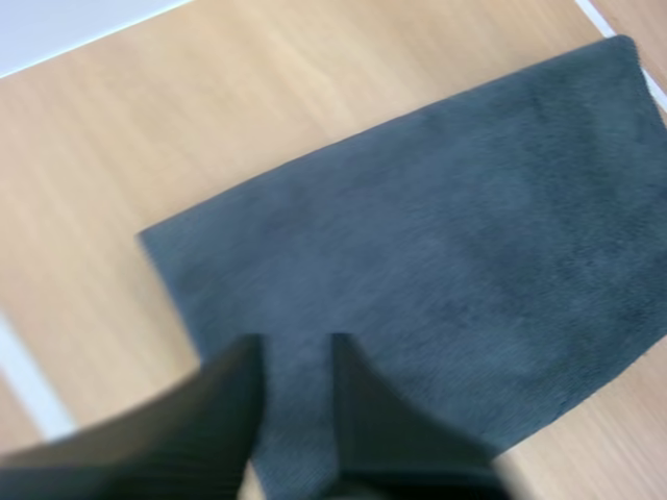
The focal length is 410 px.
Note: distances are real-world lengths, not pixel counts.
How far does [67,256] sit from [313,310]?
0.412 ft

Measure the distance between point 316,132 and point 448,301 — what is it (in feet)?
0.411

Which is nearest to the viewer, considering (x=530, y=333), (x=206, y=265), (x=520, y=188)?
(x=206, y=265)

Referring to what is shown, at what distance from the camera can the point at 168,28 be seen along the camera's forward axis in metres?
0.235

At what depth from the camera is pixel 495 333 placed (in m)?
0.227

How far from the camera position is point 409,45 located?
0.270 metres

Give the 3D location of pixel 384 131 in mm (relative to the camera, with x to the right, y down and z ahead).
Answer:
(27, -70, 247)

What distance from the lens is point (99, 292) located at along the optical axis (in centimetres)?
19.9

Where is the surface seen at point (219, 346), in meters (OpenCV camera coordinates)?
(-0.060, 0.050, 0.202)

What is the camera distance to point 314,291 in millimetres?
218

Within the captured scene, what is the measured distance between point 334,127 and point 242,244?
0.091m

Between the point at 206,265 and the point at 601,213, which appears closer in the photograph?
the point at 206,265

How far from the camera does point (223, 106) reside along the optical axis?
0.763 feet

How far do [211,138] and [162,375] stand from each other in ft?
0.423

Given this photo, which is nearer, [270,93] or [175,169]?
[175,169]

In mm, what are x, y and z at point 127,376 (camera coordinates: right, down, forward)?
(-103, 63, 194)

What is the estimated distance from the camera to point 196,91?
0.231 metres

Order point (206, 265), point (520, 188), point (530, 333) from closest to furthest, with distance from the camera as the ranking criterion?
point (206, 265)
point (530, 333)
point (520, 188)

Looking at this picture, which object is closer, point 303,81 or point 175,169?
point 175,169

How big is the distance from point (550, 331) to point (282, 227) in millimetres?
166

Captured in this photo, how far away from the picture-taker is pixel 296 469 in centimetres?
19.2

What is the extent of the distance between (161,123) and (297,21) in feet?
0.356

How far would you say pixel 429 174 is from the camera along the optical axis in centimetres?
24.8
